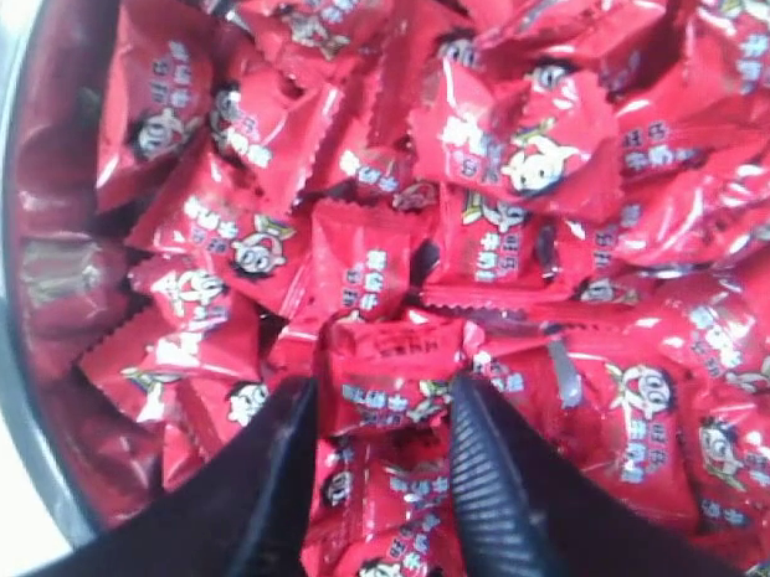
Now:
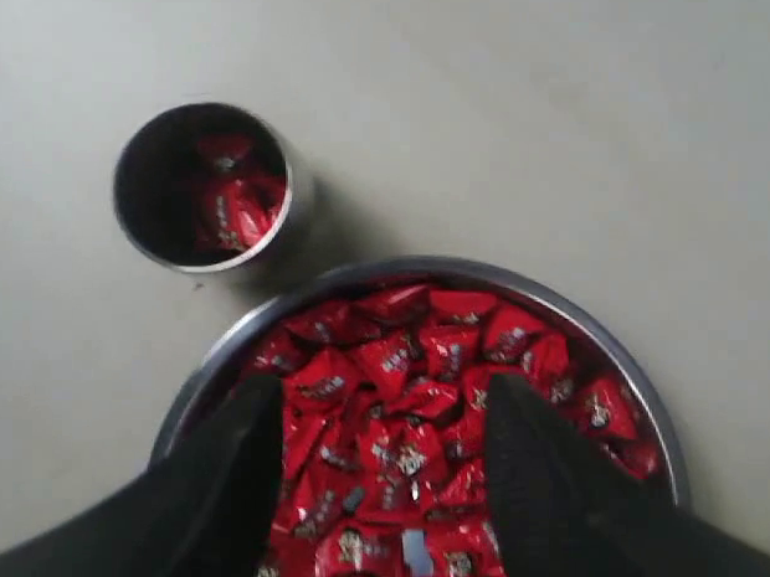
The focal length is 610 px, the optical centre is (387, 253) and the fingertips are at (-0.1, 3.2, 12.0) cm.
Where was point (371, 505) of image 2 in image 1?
[457, 272]
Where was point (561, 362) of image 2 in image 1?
out of view
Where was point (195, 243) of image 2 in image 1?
out of view
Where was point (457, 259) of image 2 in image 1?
out of view
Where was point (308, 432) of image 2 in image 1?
[310, 123]
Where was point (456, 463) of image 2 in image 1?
[649, 180]
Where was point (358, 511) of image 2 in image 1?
[430, 285]
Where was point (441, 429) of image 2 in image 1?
[615, 101]
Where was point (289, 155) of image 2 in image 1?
out of view
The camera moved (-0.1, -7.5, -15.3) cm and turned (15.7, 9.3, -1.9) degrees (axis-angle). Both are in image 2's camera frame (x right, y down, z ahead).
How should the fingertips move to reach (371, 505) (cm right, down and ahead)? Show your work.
In image 1: (457, 272)
Lens distortion: small
With the camera's turn undone = (457, 272) rotated by (-15.7, -9.3, 1.9) degrees = (354, 446)
Disparity in y = 446 - 505 = -59 px
Pixels from centre = 446 - 253 = 193 px
Depth = (focal length · move down - pixels from centre · move ahead) / disparity = (610 · (-7.5) - 193 · (-15.3)) / (-59) = (-4575 - (-2952.9)) / (-59) = -1622.1 / (-59) = 27.5 cm
Right of the camera = (x - centre x) · depth / focal length = (371 - 387) · 27.5 / 610 = -0.7 cm
Down from the camera = (y - centre y) · depth / focal length = (505 - 253) · 27.5 / 610 = 11.4 cm
Offset = (right, down, depth) - fingertips = (-0.7, 11.4, 27.5) - (-0.1, 3.2, 12.0) = (-0.6, 8.2, 15.5) cm
Between the fingers? no
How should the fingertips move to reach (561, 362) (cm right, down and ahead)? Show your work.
In image 1: out of view, so can't triangulate
Depth by eye ≈ 27.5 cm
Right of the camera = (x - centre x) · depth / focal length = (561 - 387) · 27.5 / 610 = 7.8 cm
Down from the camera = (y - centre y) · depth / focal length = (362 - 253) · 27.5 / 610 = 4.9 cm
Offset = (right, down, depth) - fingertips = (7.8, 4.9, 27.5) - (-0.1, 3.2, 12.0) = (7.9, 1.7, 15.5) cm
Between the fingers? no
